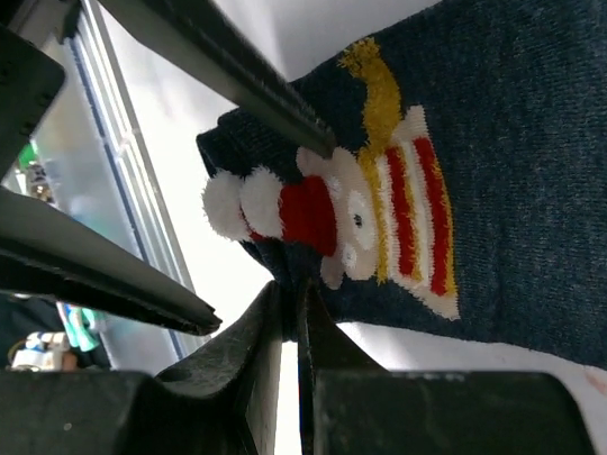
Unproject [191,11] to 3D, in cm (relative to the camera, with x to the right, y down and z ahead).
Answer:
(-2.2, -4.3, 8.9)

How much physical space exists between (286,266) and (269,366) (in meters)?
0.035

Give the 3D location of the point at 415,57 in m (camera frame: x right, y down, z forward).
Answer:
(0.026, -0.039, 0.102)

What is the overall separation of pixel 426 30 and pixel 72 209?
619mm

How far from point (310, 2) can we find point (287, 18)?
0.013 meters

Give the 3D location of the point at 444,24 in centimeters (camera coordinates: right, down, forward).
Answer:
(3.0, -4.3, 9.4)

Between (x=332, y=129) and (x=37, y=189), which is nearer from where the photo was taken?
(x=332, y=129)

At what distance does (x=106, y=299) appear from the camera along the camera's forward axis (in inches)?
4.00

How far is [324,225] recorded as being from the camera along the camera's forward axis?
0.435 ft

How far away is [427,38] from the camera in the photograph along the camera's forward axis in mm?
98

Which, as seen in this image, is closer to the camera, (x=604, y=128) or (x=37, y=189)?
(x=604, y=128)

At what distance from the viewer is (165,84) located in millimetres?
250

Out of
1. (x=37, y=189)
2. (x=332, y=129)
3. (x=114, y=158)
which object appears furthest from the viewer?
(x=37, y=189)

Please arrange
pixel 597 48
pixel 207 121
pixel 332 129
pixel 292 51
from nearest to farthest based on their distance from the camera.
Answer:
pixel 597 48 < pixel 332 129 < pixel 292 51 < pixel 207 121

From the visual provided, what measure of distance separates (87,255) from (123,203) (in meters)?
0.293

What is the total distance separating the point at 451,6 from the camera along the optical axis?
3.65 inches

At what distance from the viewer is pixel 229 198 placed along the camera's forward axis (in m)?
0.136

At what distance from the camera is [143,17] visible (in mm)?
99

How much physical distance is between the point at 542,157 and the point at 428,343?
73 mm

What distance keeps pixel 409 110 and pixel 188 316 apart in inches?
2.87

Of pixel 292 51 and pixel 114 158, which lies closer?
pixel 292 51

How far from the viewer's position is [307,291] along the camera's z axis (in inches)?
5.19

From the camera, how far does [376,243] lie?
0.124 meters
